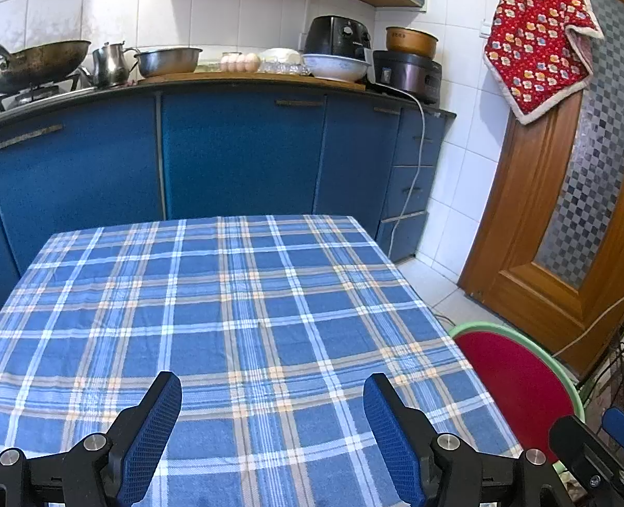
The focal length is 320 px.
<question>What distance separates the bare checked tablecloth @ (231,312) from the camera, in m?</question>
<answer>0.339</answer>
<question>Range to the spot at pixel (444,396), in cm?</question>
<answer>26.7</answer>
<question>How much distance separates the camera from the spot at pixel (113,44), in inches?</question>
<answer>27.6</answer>
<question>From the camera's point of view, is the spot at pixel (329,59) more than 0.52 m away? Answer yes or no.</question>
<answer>yes</answer>
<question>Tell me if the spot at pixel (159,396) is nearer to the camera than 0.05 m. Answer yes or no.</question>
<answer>no</answer>
